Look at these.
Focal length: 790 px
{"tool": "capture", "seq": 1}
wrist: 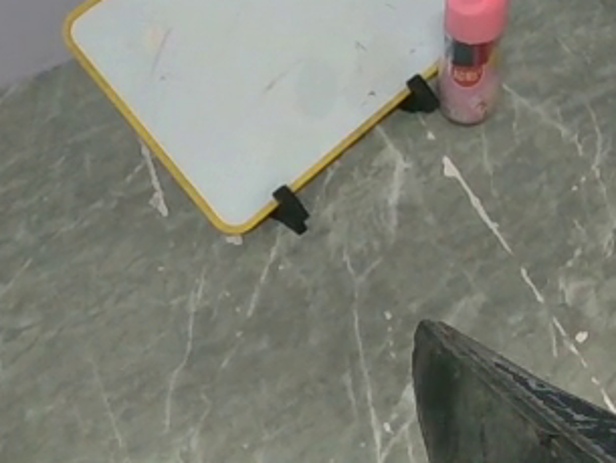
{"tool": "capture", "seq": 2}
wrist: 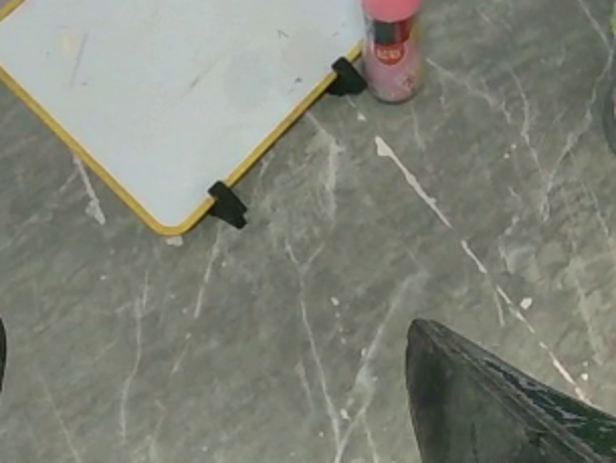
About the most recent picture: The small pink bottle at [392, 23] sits 574 millimetres from the camera.
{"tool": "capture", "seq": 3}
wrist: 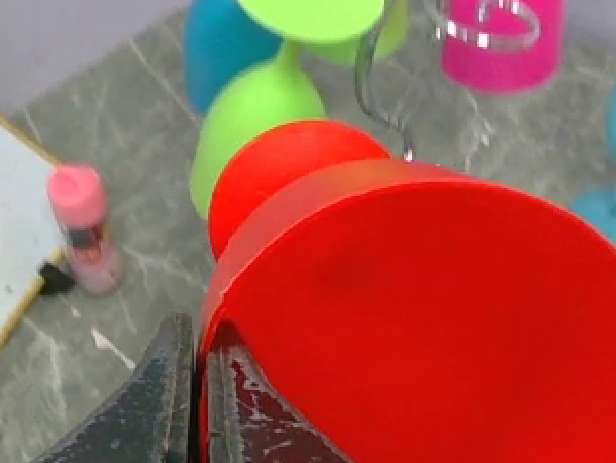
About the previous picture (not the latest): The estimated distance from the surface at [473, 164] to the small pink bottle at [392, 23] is 124 millimetres.
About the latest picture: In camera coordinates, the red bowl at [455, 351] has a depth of 172 millimetres.
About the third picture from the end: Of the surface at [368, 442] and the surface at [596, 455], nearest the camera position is the surface at [596, 455].
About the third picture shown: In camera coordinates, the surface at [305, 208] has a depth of 133 millimetres.
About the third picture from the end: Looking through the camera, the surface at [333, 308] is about 587 millimetres away.
